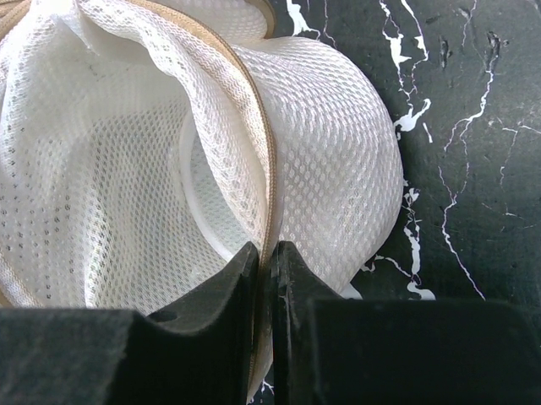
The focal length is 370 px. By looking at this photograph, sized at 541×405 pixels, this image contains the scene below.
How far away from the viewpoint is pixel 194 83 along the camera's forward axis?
12.3 cm

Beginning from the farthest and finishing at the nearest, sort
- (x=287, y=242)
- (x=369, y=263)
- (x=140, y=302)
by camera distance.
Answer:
1. (x=369, y=263)
2. (x=140, y=302)
3. (x=287, y=242)

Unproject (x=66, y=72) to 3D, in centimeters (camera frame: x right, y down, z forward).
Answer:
(-8.5, -5.4, 15.7)

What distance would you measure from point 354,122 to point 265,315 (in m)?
0.097

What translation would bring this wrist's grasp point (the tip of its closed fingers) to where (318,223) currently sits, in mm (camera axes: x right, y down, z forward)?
(23, -10, 9)

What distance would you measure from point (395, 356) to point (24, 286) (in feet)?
0.600

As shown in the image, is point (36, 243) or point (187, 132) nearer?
point (36, 243)

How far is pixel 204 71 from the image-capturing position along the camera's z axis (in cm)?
12.9

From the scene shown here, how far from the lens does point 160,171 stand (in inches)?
8.08

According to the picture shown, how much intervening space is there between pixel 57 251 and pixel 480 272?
204mm

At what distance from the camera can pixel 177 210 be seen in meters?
0.212

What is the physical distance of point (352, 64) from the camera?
0.195m

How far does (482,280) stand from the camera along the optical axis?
175 millimetres

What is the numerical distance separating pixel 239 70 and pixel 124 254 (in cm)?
11.6

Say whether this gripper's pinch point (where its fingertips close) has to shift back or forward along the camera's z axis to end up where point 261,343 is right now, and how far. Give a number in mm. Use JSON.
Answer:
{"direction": "back", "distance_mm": 24}

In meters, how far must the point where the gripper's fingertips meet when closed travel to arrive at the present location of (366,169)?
0.063

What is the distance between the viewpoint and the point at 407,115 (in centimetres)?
19.4

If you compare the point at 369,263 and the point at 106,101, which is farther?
the point at 369,263

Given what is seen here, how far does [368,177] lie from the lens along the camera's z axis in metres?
0.174

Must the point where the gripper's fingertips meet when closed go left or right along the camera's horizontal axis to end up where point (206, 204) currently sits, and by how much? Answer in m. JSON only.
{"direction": "left", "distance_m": 0.035}

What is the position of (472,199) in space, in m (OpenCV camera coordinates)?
(0.100, -0.002, 0.176)

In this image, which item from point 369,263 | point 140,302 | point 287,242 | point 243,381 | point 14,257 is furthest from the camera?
point 369,263

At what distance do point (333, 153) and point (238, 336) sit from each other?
0.095 meters

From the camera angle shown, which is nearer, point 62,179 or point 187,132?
point 62,179

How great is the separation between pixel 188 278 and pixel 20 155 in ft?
0.328

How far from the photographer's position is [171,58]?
12.4cm

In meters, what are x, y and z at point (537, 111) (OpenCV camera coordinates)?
(0.120, -0.041, 0.158)
